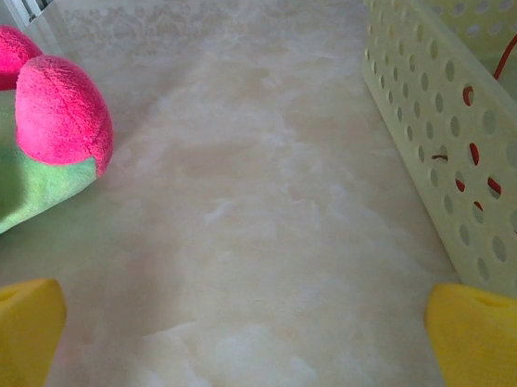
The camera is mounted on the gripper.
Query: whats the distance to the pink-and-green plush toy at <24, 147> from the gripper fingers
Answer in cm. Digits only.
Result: 11.7
